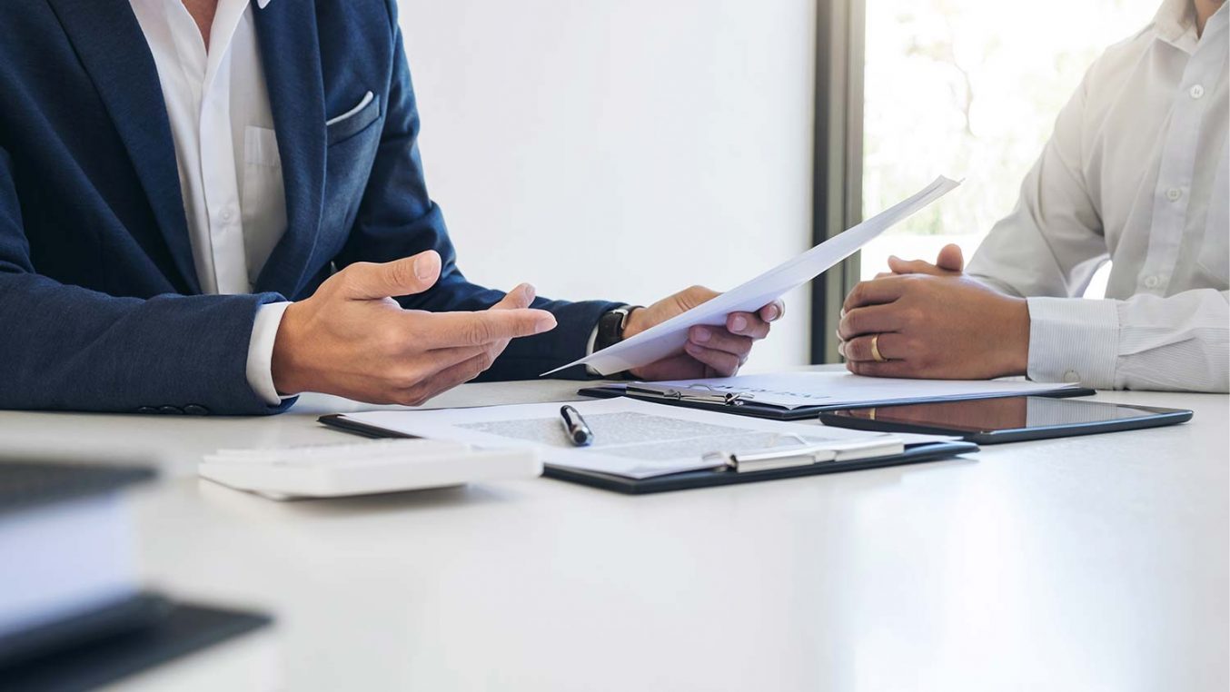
Where along the depth axis is the white paper seen at (617, 433), counting from the camera?
A: 160 centimetres B: 89 centimetres
Answer: B
I want to know how far the black clipboard seen at (701, 477) is from the camera.
A: 14 centimetres B: 75 centimetres C: 43 centimetres D: 25 centimetres
Answer: B
Determine the distance from the black tablet seen at (1005, 420) to the white calculator seen at (364, 466).
A: 107 centimetres B: 46 centimetres C: 162 centimetres D: 70 centimetres
Answer: B
what is distance of the black tablet to the camera
A: 97 centimetres B: 196 centimetres
Answer: A
How far does the spot at pixel (1124, 319) lie from the point of view of this shot?
A: 137 centimetres B: 84 centimetres C: 51 centimetres
Answer: A
